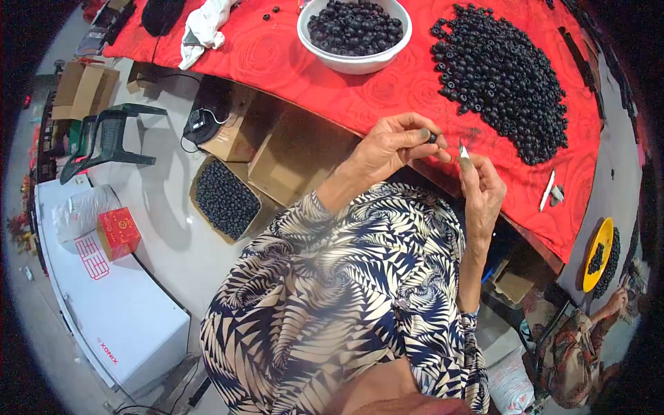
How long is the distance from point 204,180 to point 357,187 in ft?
2.14

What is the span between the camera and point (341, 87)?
301 millimetres

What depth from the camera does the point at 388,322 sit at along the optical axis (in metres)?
0.18

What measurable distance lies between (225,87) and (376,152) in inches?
26.64

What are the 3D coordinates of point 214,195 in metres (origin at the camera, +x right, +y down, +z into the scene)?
(-0.416, -0.068, 0.697)

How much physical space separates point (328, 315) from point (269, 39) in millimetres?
458

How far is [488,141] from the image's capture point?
0.27 m

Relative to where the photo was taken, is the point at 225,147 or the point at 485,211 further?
the point at 225,147

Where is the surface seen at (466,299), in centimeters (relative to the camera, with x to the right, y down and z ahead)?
(24.4, 15.2, 29.8)

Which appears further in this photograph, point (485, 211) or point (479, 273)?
point (479, 273)

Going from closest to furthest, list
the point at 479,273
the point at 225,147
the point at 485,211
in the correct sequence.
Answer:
the point at 485,211 → the point at 479,273 → the point at 225,147

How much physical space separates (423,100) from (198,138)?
2.386ft

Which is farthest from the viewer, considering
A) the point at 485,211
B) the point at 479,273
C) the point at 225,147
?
the point at 225,147

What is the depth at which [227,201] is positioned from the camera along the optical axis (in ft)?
2.30

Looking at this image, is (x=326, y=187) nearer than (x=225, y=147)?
Yes

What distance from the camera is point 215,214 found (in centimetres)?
72.1

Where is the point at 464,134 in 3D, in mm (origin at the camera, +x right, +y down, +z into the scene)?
(219, -128, 277)

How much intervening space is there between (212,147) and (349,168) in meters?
0.59

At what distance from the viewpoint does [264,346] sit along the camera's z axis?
0.486ft

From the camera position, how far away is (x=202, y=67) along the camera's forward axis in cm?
31.5

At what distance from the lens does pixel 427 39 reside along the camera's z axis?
253 mm

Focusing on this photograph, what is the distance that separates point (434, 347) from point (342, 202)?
233mm

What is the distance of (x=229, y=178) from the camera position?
0.69 metres
